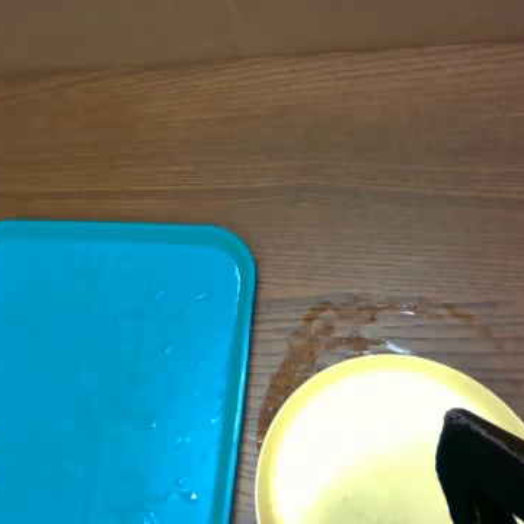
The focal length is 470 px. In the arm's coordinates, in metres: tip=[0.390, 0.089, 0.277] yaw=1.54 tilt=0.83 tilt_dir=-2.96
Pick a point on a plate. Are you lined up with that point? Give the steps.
Plate: at (387, 435)
Going straight down, the gripper lands at: (294, 444)
Offset right in the picture ≈ 0.065 m
Offset up in the picture ≈ 0.006 m
Picture right, in the arm's axes = (cos(yaw), sin(yaw)) = (cos(1.54), sin(1.54)) = (0.031, 1.000)
Picture up, in the arm's axes = (-sin(yaw), cos(yaw)) = (-1.000, 0.031)
Move = offset right × picture right + offset up × picture up = 0.065 × (0.031, 1.000) + 0.006 × (-1.000, 0.031) = (-0.004, 0.065) m
New position = tip + move = (0.390, 0.089) + (-0.004, 0.065) = (0.386, 0.154) m
Distance to move = √((-0.004)² + 0.065²) = 0.065 m
Lined up (within 0.02 m)? 0.065 ≥ 0.02, so no
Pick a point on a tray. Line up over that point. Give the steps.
Tray: at (83, 363)
Going straight down, the gripper lands at: (294, 444)
Offset right in the picture ≈ -0.182 m
Offset up in the picture ≈ 0.065 m
Picture right, in the arm's axes = (cos(yaw), sin(yaw)) = (cos(1.54), sin(1.54)) = (0.031, 1.000)
Picture up, in the arm's axes = (-sin(yaw), cos(yaw)) = (-1.000, 0.031)
Move = offset right × picture right + offset up × picture up = -0.182 × (0.031, 1.000) + 0.065 × (-1.000, 0.031) = (-0.071, -0.180) m
New position = tip + move = (0.390, 0.089) + (-0.071, -0.180) = (0.319, -0.091) m
Distance to move = √((-0.071)² + (-0.180)²) = 0.193 m
Lined up before moving (within 0.02 m)? 0.193 ≥ 0.02, so no
